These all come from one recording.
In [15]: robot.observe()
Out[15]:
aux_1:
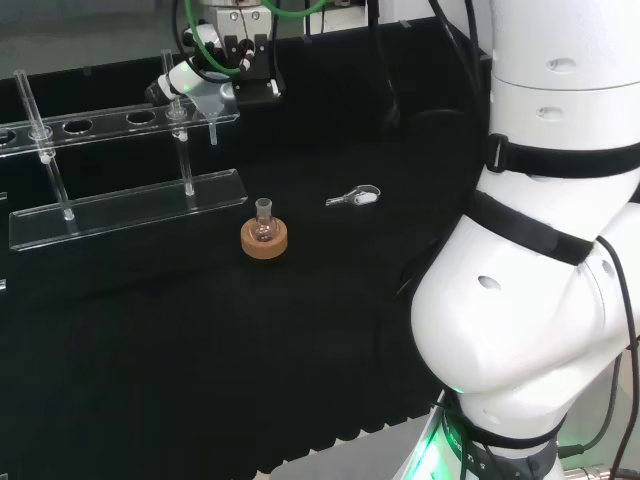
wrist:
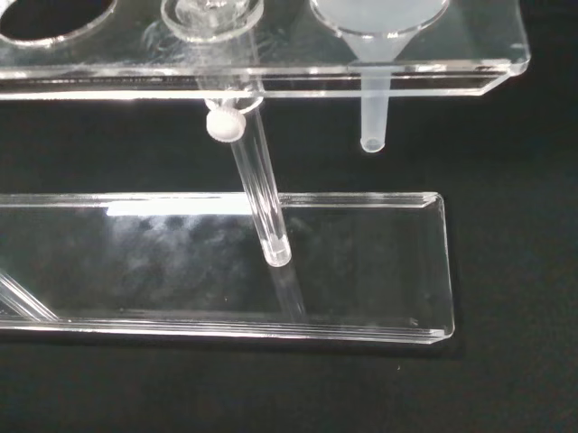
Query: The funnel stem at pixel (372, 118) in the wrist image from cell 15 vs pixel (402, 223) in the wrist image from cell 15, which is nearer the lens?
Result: funnel stem at pixel (372, 118) in the wrist image from cell 15
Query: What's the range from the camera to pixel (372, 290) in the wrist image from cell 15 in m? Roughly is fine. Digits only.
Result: 0.31
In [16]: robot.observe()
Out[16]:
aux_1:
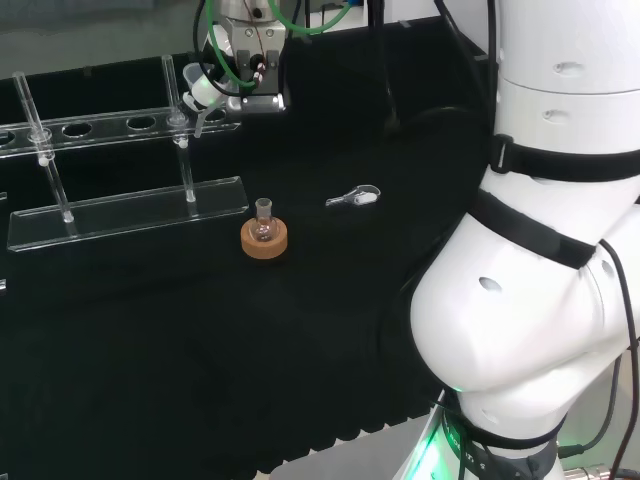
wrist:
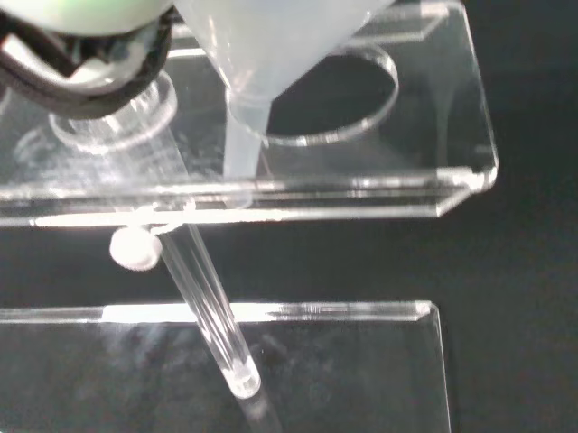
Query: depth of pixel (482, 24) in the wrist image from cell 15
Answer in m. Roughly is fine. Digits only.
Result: 0.17
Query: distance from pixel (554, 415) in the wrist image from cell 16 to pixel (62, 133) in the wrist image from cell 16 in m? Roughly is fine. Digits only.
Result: 0.24
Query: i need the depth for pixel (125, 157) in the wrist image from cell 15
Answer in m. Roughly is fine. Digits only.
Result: 0.40
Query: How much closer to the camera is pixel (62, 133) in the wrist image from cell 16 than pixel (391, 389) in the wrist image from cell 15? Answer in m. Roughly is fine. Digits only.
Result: 0.13
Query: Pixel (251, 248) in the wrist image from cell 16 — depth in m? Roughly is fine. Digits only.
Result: 0.36
